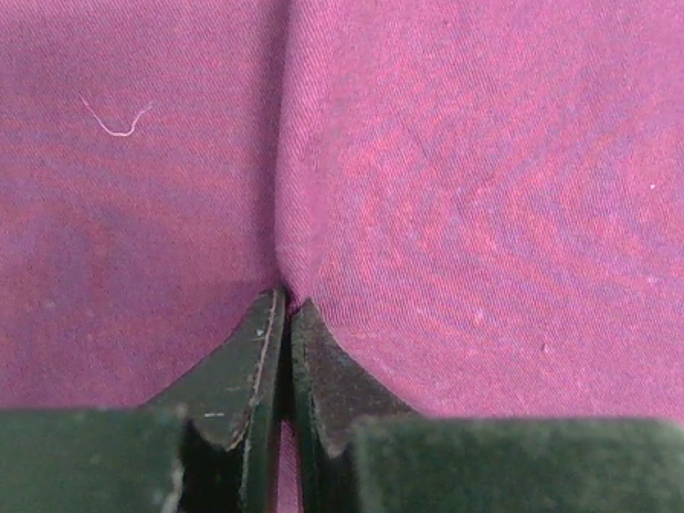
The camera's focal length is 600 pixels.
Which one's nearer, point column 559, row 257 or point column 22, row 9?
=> Point column 22, row 9 is closer to the camera.
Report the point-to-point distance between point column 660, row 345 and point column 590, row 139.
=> About 2.3 inches.
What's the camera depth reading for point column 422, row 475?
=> 1.3 inches or so.
